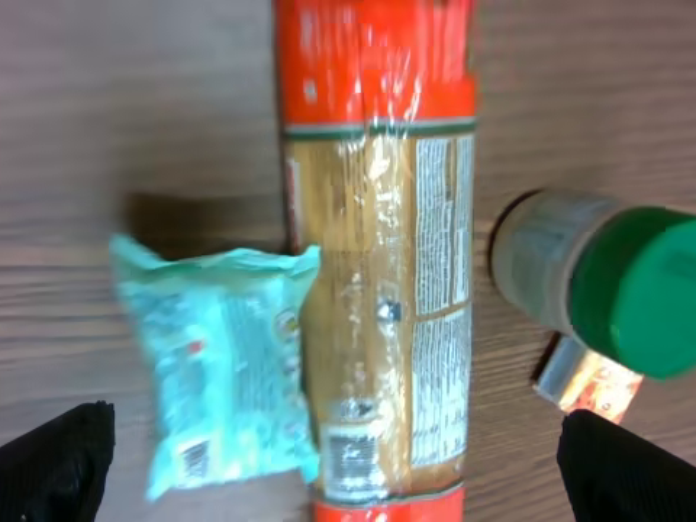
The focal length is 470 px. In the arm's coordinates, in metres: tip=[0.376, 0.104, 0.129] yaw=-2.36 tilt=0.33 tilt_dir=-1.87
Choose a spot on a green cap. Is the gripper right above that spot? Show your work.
Green cap: at (661, 273)
Going straight down, the gripper lands at: (267, 285)
Gap right in the picture: about 0.137 m
Gap up in the picture: about 0.008 m
Picture right, in the arm's axes = (cos(yaw), sin(yaw)) = (cos(-2.36), sin(-2.36)) = (-0.710, -0.704)
Picture up, in the arm's axes = (-sin(yaw), cos(yaw)) = (0.704, -0.710)
Move = gap right * picture right + gap up * picture up = 0.137 * (-0.710, -0.704) + 0.008 * (0.704, -0.710) = (-0.092, -0.102) m
New position = tip + move = (0.376, 0.104) + (-0.092, -0.102) = (0.284, 0.002) m
Distance to move = sqrt((-0.092)^2 + (-0.102)^2) = 0.137 m
Lined up (within 0.02 m)? 0.137 >= 0.02, so no
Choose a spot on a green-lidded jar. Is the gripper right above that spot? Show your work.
Green-lidded jar: at (625, 274)
Going straight down, the gripper lands at: (267, 285)
Gap right in the picture: about 0.123 m
Gap up in the picture: about 0.008 m
Picture right, in the arm's axes = (cos(yaw), sin(yaw)) = (cos(-2.36), sin(-2.36)) = (-0.710, -0.704)
Picture up, in the arm's axes = (-sin(yaw), cos(yaw)) = (0.704, -0.710)
Move = gap right * picture right + gap up * picture up = 0.123 * (-0.710, -0.704) + 0.008 * (0.704, -0.710) = (-0.082, -0.092) m
New position = tip + move = (0.376, 0.104) + (-0.082, -0.092) = (0.294, 0.012) m
Distance to move = sqrt((-0.082)^2 + (-0.092)^2) = 0.123 m
Lined up (within 0.02 m)? 0.123 >= 0.02, so no
